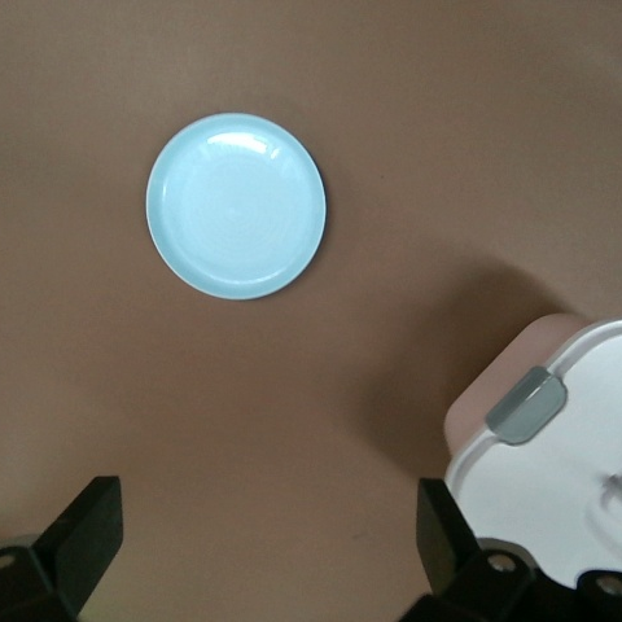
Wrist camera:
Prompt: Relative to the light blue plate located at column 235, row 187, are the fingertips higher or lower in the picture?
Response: Lower

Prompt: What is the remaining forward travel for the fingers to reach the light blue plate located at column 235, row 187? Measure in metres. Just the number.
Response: 0.370

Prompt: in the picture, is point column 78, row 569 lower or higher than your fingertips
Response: Lower

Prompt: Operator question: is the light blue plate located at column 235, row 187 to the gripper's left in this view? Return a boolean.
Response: True

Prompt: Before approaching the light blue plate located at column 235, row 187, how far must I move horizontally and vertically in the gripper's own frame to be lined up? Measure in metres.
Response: 0.058 left and 0.164 up

